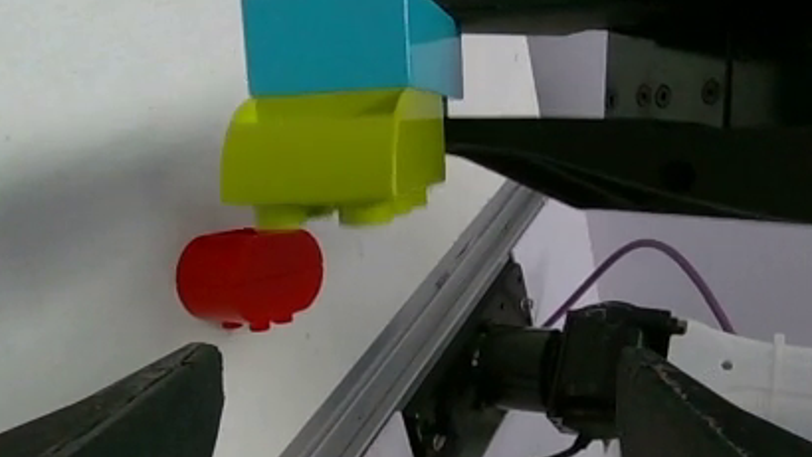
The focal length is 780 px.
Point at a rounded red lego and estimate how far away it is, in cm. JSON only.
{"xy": [240, 277], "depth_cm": 32.5}
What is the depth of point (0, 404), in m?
0.265
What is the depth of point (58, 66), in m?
0.280
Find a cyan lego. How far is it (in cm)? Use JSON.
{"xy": [363, 36], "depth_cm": 14.1}
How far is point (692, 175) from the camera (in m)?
0.176
